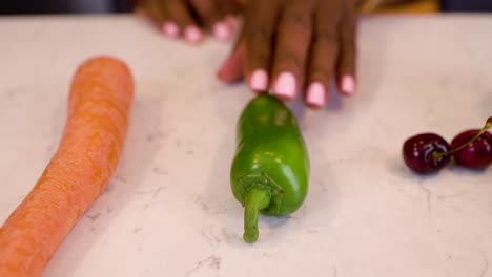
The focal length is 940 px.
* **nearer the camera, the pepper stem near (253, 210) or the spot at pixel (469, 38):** the pepper stem near (253, 210)
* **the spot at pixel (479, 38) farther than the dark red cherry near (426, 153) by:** 139 millimeters
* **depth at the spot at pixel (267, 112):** 506 millimeters
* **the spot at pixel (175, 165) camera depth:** 512 millimeters
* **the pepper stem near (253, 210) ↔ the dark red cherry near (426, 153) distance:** 103 millimeters
